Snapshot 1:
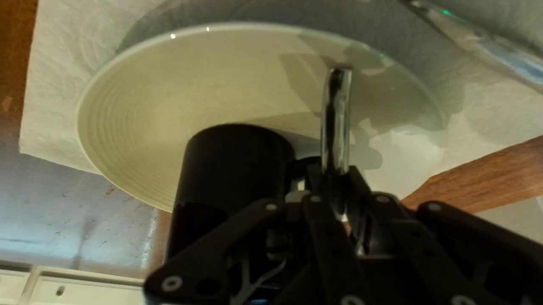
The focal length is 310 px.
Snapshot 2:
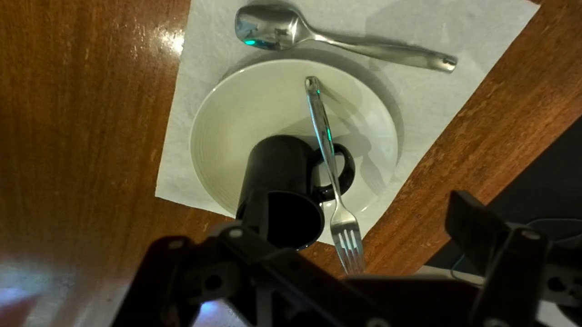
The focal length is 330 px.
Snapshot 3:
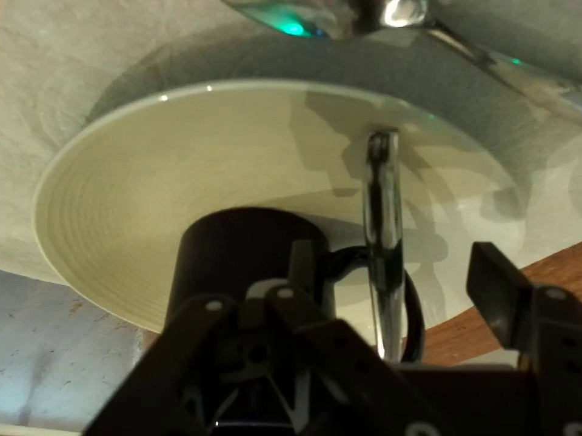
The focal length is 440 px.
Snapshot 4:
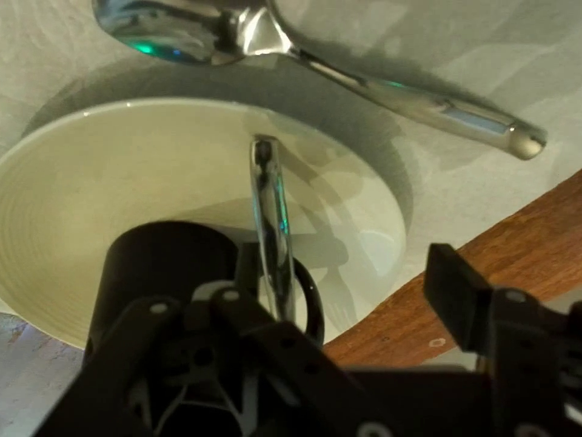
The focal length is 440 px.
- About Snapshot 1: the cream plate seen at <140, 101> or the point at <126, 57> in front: the point at <126, 57>
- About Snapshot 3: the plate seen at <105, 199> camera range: 194 millimetres
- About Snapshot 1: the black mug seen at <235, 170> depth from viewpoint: 182 millimetres
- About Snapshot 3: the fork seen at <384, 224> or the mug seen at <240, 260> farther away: the mug
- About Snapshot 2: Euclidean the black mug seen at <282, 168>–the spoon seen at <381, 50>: 141 millimetres
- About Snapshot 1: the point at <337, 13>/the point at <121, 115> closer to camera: the point at <337, 13>
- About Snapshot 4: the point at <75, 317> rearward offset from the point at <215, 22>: 122 millimetres
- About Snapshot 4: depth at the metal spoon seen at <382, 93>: 186 millimetres
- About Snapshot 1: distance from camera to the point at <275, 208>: 118 millimetres
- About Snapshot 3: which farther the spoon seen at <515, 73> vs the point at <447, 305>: the point at <447, 305>
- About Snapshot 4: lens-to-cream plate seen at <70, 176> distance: 194 millimetres
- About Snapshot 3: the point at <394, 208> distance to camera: 160 millimetres
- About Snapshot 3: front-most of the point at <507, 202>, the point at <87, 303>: the point at <507, 202>
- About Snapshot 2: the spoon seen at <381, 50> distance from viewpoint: 303 millimetres
